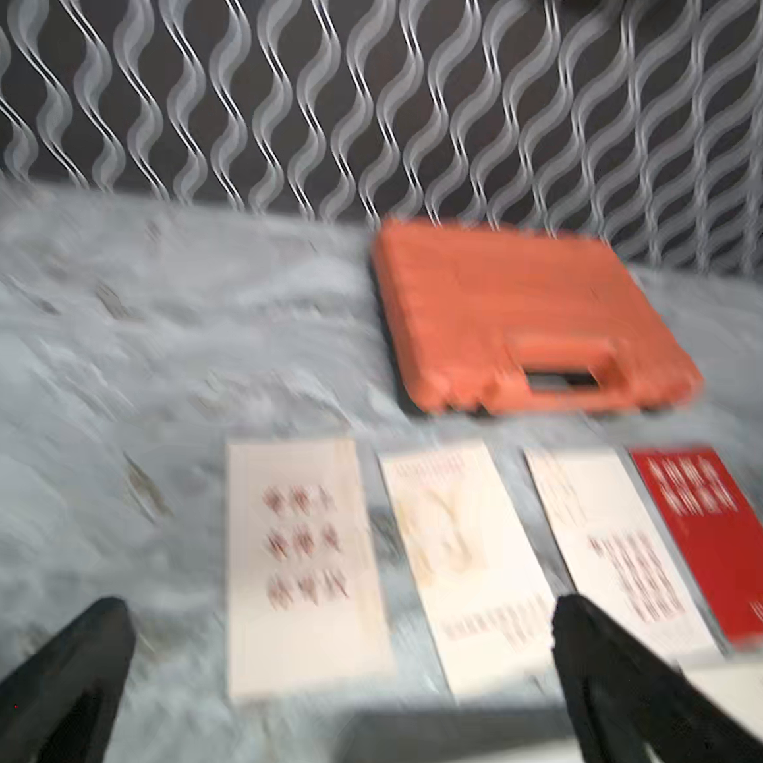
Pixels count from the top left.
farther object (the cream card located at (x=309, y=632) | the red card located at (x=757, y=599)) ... red card
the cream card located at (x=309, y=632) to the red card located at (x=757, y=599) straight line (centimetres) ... 34.0
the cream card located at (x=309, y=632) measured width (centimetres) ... 9.3
